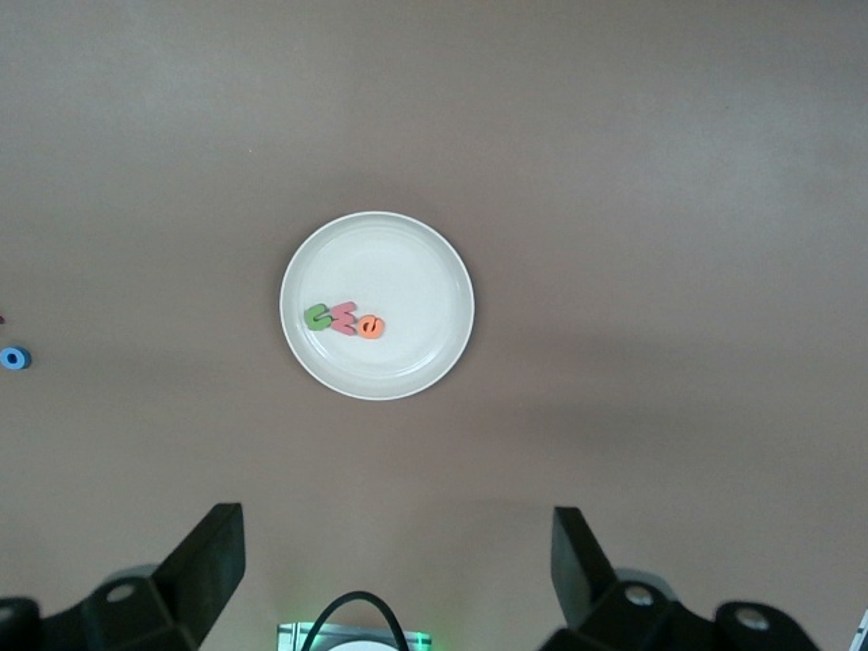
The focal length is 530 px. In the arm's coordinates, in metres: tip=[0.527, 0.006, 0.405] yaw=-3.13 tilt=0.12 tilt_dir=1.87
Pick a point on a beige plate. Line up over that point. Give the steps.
Beige plate: pixel (395, 259)
Where the gripper would land: (410, 297)
Gap right in the image ≈ -0.015 m
Gap up in the image ≈ 0.040 m
Image right, in the arm's axes = (cos(yaw), sin(yaw)) = (cos(-3.13), sin(-3.13)) = (-1.000, -0.012)
Image up, in the arm's axes = (-sin(yaw), cos(yaw)) = (0.012, -1.000)
Move = gap right · image right + gap up · image up = -0.015 · (-1.000, -0.012) + 0.040 · (0.012, -1.000) = (0.015, -0.040) m
New position = tip + move = (0.527, 0.006) + (0.015, -0.040) = (0.542, -0.034) m
Distance to move = √(0.015² + (-0.040)²) = 0.043 m
Lined up before the move (within 0.02 m)? 0.043 ≥ 0.02, so no
